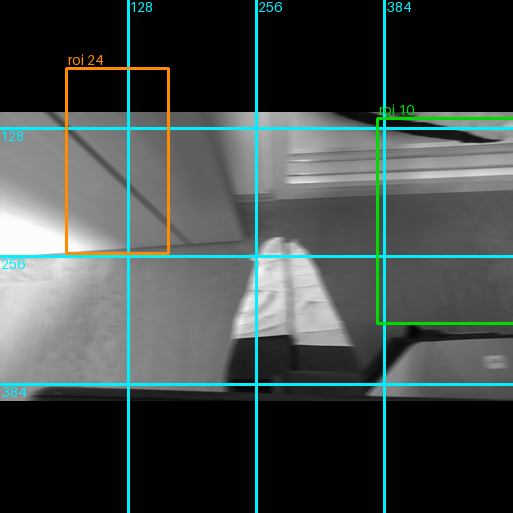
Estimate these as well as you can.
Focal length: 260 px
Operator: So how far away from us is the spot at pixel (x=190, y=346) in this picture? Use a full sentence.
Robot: Along the camera's viewing axis, the spot at pixel (x=190, y=346) is 69.3 cm out.
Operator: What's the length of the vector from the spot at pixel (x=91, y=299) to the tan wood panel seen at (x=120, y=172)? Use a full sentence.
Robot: The straight-line distance between the spot at pixel (x=91, y=299) and the tan wood panel seen at (x=120, y=172) is 48.9 cm.
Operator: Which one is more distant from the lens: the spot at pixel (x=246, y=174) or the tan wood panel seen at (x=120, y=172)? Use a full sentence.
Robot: Between the spot at pixel (x=246, y=174) and the tan wood panel seen at (x=120, y=172), the more distant from the lens is the spot at pixel (x=246, y=174).
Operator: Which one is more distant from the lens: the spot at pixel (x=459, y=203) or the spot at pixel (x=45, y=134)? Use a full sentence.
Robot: Measured from the camera, the farther of the spot at pixel (x=459, y=203) and the spot at pixel (x=45, y=134) is the spot at pixel (x=459, y=203).
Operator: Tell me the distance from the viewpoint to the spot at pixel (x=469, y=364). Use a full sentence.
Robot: The depth of the spot at pixel (x=469, y=364) is 42.2 cm.
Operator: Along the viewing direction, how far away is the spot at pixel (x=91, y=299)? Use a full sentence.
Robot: The range from the camera to the spot at pixel (x=91, y=299) is 73.1 cm.
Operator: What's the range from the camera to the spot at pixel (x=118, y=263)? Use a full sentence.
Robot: The spot at pixel (x=118, y=263) has a depth from the camera of 75.1 cm.
